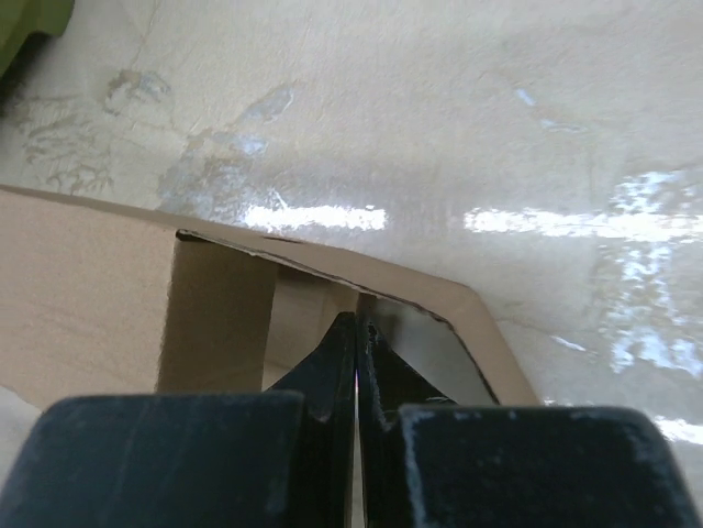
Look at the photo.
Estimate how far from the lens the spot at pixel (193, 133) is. ~22.4 centimetres
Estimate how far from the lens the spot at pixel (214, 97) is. ~22.0 centimetres
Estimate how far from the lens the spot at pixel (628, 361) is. ~16.1 centimetres
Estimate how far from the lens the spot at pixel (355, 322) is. ~13.3 centimetres
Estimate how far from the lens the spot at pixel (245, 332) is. ~13.6 centimetres
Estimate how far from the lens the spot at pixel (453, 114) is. ~18.1 centimetres
